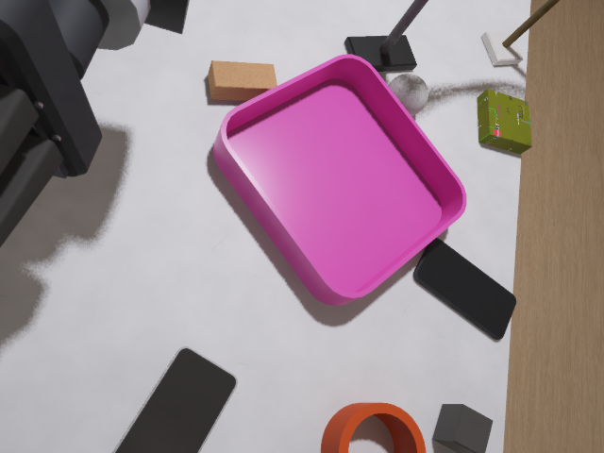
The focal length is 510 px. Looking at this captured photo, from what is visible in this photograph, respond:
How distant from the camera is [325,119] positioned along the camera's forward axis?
657 millimetres

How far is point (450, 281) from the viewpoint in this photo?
635 mm

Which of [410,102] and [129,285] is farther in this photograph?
[410,102]

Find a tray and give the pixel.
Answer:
[339,176]

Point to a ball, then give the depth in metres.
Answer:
(410, 92), 0.654 metres

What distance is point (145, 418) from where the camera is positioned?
47.4 cm

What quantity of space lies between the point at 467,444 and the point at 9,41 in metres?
0.538

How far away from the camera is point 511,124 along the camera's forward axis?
73.5cm

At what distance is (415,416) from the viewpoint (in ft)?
1.877

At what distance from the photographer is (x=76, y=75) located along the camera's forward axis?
30.9 centimetres

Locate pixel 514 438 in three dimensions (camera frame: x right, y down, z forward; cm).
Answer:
(64.5, 64.2, 153.1)

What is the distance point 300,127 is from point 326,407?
0.335 metres

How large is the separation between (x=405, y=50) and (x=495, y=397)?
48.3 cm

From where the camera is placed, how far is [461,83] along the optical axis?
0.765 m

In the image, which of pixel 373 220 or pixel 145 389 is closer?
pixel 145 389

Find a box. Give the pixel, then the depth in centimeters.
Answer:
(504,122), 73.2 centimeters

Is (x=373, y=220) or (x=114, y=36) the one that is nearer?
(x=114, y=36)

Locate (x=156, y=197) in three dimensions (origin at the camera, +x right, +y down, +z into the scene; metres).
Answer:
(-0.160, -0.031, 0.553)

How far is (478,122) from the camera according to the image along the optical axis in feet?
2.458

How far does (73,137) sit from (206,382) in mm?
281
